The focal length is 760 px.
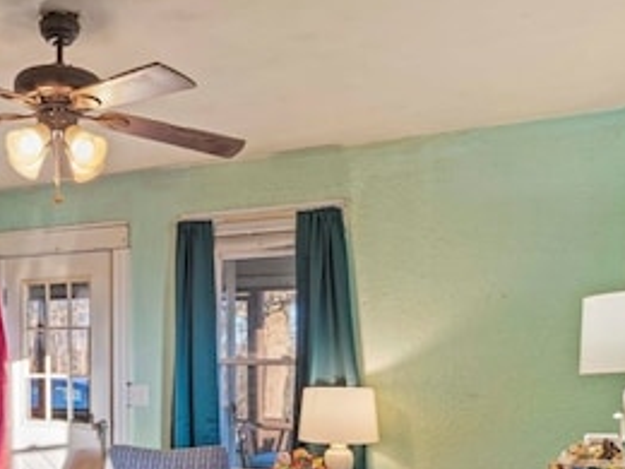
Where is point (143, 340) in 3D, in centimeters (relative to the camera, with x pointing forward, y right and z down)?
(428, -98, 61)

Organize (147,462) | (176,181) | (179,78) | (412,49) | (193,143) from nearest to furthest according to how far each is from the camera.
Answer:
(179,78), (193,143), (412,49), (147,462), (176,181)

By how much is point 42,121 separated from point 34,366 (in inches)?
108

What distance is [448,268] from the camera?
3.88m

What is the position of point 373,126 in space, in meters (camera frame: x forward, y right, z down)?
(3.77, 0.25, -0.47)

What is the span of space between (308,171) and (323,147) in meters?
0.14

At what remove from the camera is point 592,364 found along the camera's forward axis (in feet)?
8.88

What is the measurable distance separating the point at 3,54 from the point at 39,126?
458mm

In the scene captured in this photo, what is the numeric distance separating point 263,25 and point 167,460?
2.19m

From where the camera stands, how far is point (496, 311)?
3793 millimetres

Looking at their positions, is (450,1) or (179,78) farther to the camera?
(450,1)

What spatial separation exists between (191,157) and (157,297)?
816 mm

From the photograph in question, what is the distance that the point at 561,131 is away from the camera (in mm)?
3813

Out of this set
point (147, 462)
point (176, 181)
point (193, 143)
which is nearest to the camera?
point (193, 143)

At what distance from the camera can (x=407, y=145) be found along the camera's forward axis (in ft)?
13.2

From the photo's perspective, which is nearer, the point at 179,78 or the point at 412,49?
the point at 179,78

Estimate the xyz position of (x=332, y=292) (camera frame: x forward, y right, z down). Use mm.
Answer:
(3938, 85, 303)

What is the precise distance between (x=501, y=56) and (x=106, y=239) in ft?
7.85

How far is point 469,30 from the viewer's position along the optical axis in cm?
275

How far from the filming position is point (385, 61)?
297cm

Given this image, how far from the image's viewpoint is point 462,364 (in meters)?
3.79

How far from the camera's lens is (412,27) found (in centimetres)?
270

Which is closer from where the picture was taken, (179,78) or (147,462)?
(179,78)
